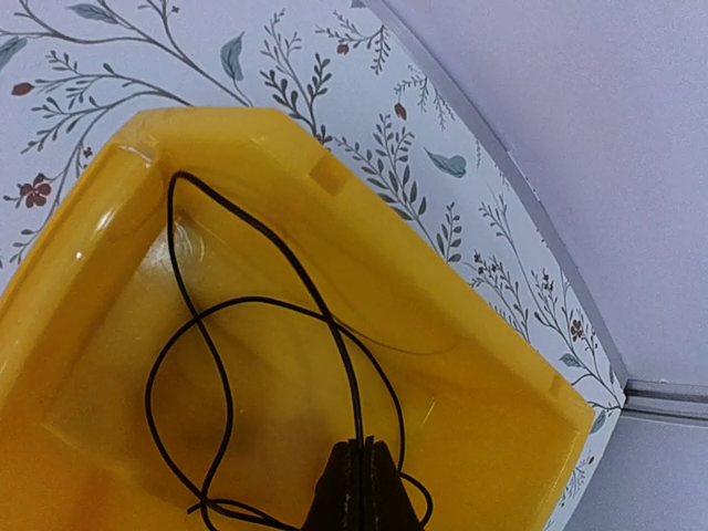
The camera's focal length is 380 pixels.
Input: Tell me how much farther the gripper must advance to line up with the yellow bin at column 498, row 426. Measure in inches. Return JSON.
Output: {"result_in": 1.0}
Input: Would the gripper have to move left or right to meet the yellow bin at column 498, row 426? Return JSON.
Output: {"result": "right"}
